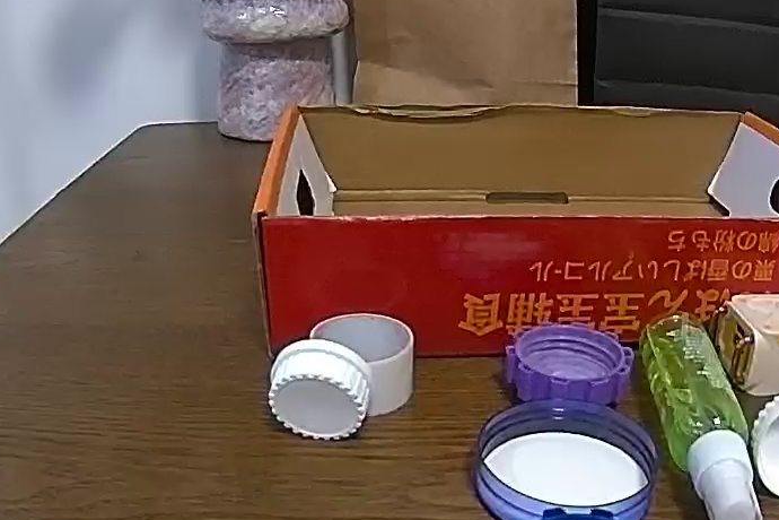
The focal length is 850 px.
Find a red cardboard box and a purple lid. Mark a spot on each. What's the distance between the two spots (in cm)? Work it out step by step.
Red cardboard box: at (476, 226), depth ≈ 36.1 cm
Purple lid: at (577, 364), depth ≈ 35.2 cm
Difference across the image ≈ 7.3 cm
Depth difference = 36.1 - 35.2 = 0.9 cm
Distance = sqrt(difference across the image^2 + depth difference^2) = sqrt(7.3^2 + 0.9^2) = 7.4 cm
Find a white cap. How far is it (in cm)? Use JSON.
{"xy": [715, 461], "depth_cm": 27.7}
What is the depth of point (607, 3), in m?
0.67
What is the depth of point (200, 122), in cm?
83.1
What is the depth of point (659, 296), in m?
0.38
